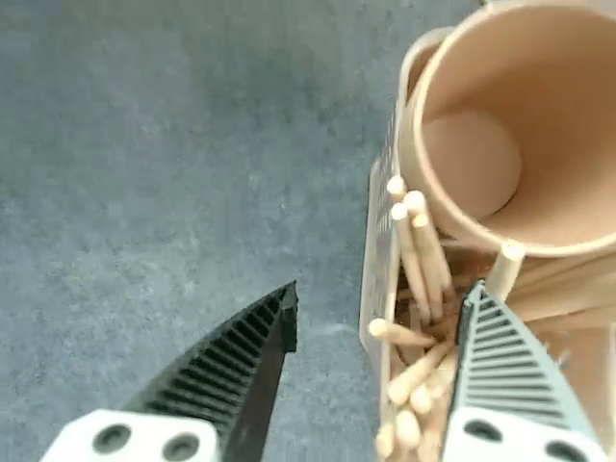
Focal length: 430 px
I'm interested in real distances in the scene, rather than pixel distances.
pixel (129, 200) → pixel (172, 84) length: 8.9 cm
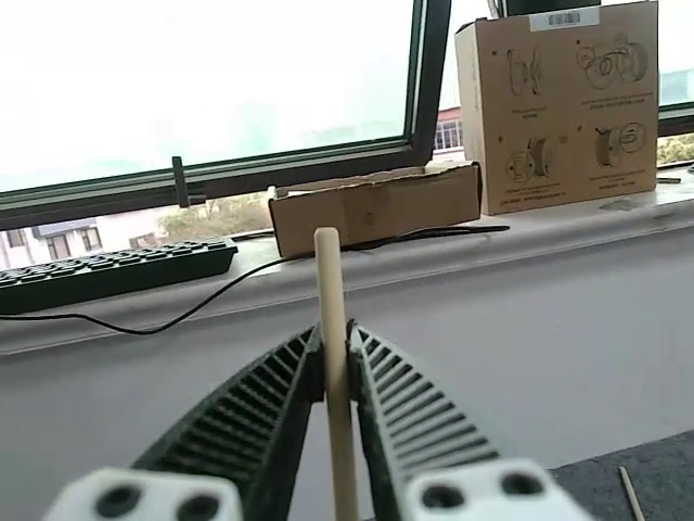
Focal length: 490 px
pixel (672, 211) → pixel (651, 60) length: 16.6 cm
